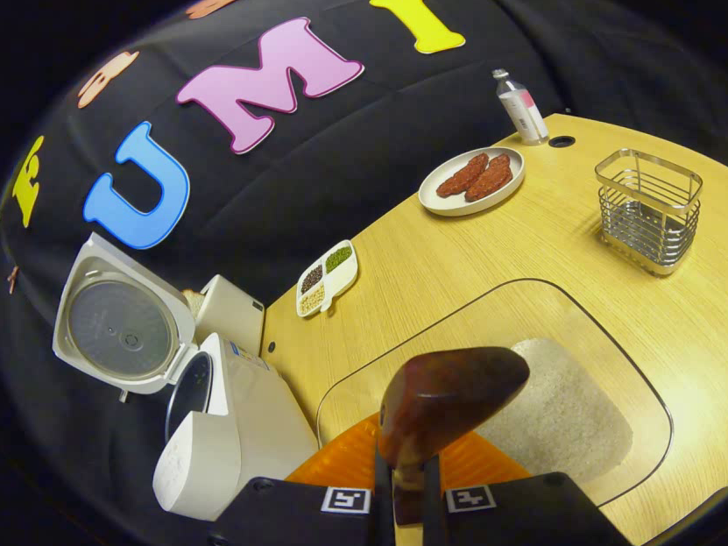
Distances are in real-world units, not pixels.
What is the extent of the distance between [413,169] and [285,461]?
720mm

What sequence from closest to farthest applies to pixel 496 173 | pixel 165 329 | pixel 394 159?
pixel 165 329 → pixel 496 173 → pixel 394 159

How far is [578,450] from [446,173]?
568mm

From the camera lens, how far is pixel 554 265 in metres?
0.267

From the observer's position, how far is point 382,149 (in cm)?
63.2

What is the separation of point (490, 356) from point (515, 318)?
235 millimetres

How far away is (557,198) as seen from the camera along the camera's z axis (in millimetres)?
327

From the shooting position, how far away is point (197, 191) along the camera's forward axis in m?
0.564

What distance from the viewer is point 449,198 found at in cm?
49.2

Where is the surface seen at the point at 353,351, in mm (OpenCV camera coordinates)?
(-17, 127, 388)

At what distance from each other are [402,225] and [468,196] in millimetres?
146

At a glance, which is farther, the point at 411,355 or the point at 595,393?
the point at 411,355

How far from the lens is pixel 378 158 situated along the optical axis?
2.104 ft

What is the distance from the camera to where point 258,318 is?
2.047 feet

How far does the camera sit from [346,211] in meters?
0.693

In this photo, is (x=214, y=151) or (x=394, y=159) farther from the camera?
(x=394, y=159)

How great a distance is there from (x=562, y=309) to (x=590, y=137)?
44.8 centimetres

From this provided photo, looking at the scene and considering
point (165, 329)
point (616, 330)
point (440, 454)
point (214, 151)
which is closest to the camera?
point (440, 454)

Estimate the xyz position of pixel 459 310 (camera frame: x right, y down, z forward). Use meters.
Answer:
(0.114, 0.051, 0.318)

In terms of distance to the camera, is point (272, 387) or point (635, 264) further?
point (272, 387)

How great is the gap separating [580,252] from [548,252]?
0.136 feet

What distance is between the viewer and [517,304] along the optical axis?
271 millimetres

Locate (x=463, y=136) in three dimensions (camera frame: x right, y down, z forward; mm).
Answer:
(256, -432, 649)
